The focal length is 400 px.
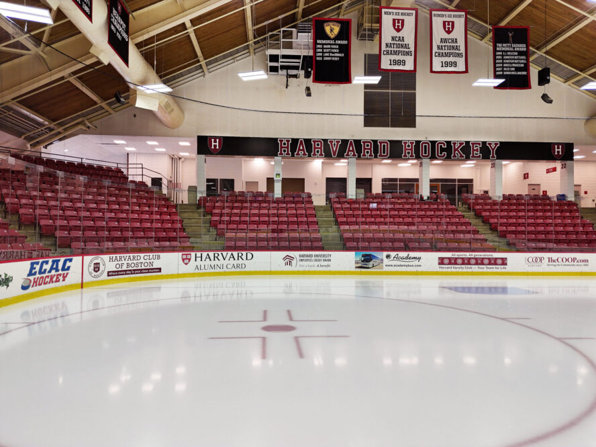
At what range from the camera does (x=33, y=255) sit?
9492mm

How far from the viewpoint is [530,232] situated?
53.6 ft

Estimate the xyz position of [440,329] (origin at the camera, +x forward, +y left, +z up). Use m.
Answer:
(6.38, -2.25, -1.68)

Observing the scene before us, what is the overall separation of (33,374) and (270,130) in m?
18.4

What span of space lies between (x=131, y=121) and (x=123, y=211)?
28.0ft

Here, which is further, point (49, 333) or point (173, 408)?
point (49, 333)

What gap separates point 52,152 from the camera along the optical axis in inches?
794

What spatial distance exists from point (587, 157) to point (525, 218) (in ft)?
38.8

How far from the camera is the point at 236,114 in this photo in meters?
21.2

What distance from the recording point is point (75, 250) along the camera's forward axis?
11164 millimetres

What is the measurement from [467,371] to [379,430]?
1.85m

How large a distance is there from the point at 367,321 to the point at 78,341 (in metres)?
4.48

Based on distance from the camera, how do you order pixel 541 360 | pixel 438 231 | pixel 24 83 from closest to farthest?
pixel 541 360 → pixel 24 83 → pixel 438 231

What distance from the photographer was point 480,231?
16.9 metres

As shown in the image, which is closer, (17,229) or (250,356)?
(250,356)

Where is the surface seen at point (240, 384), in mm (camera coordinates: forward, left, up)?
(4008, 569, -1594)

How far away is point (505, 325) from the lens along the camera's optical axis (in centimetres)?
671

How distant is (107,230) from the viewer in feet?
41.6

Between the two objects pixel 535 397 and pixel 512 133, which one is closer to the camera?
pixel 535 397

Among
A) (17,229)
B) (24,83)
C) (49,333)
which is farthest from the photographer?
(24,83)

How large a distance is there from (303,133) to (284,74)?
10.3 feet

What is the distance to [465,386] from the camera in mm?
3988

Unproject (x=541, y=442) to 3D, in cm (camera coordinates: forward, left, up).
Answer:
(286, -172, -155)
